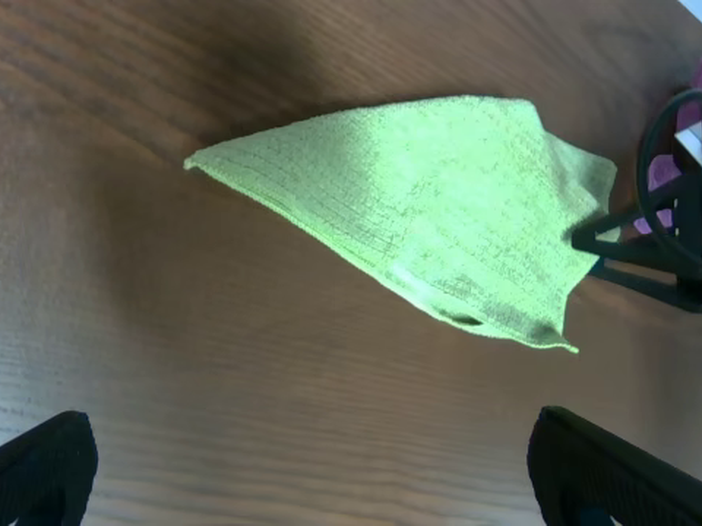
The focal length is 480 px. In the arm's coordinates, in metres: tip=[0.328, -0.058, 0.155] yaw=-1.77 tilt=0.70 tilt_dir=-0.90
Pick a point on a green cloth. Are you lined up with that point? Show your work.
Green cloth: at (435, 187)
Going straight down, the gripper lands at: (144, 344)
Offset right in the image ≈ 0.183 m
Offset up in the image ≈ 0.099 m
Image right, in the arm's axes = (cos(yaw), sin(yaw)) = (cos(-1.77), sin(-1.77)) = (-0.198, -0.980)
Image up, in the arm's axes = (-sin(yaw), cos(yaw)) = (0.980, -0.198)
Move = offset right · image right + offset up · image up = 0.183 · (-0.198, -0.980) + 0.099 · (0.980, -0.198) = (0.061, -0.199) m
Target = tip + move = (0.328, -0.058) + (0.061, -0.199) = (0.389, -0.257) m
Distance to move = √(0.061² + (-0.199)²) = 0.208 m
Lined up (within 0.02 m)? 0.208 ≥ 0.02, so no
